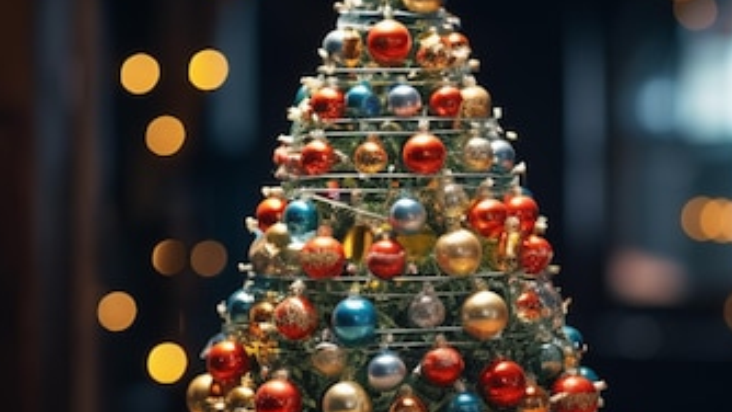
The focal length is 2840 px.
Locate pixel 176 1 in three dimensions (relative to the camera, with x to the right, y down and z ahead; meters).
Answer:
(-0.53, -0.58, 7.97)

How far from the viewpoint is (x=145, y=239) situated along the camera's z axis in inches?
303

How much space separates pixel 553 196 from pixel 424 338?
4621mm

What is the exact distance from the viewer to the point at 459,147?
14.9ft

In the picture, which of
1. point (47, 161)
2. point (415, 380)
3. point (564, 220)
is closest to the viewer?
point (415, 380)

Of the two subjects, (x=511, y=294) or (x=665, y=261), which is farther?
(x=665, y=261)

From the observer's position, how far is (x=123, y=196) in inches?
304

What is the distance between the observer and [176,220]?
7790 millimetres

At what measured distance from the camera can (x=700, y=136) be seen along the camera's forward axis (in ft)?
32.2

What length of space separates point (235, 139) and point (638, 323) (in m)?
1.72

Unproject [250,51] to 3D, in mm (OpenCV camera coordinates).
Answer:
(-361, -485, 8912)

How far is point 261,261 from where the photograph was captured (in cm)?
452

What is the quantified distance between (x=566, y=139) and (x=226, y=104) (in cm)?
119

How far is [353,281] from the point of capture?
447 centimetres

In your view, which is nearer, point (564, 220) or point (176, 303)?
point (176, 303)

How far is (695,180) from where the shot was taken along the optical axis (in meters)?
9.86

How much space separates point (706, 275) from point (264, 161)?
80.6 inches

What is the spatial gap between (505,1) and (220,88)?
3.16 ft

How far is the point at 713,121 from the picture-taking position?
9.83 m

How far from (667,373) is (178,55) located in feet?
7.87

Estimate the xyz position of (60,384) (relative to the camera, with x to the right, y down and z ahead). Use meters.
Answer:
(-0.69, 0.40, 6.41)

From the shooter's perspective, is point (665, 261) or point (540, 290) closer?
point (540, 290)

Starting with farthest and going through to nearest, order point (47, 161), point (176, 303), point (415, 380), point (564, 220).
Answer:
point (564, 220) → point (176, 303) → point (47, 161) → point (415, 380)
